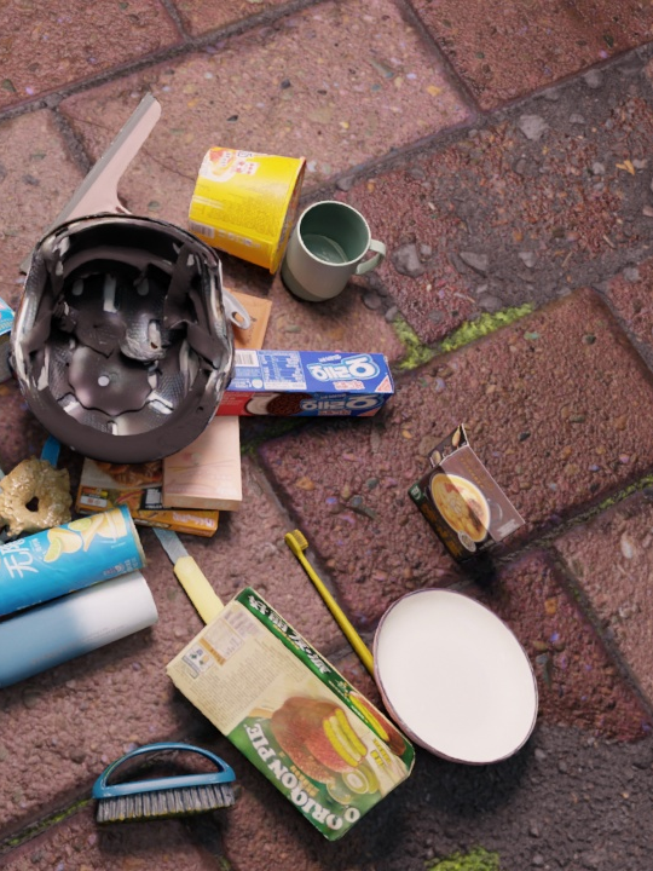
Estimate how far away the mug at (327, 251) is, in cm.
128.5
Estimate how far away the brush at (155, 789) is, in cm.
110.2
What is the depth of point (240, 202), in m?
1.226
